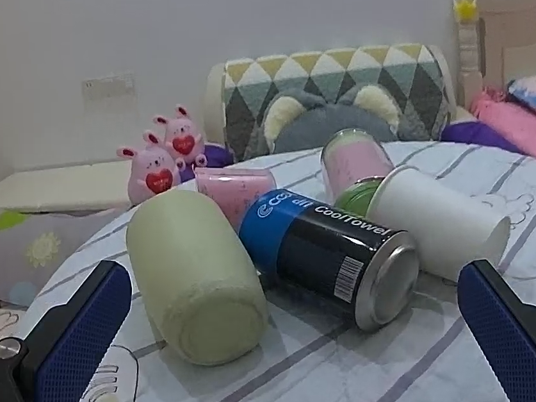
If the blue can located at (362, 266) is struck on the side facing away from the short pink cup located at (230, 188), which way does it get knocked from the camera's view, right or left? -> Left
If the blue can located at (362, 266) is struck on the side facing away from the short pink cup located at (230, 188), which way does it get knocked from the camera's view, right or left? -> Left
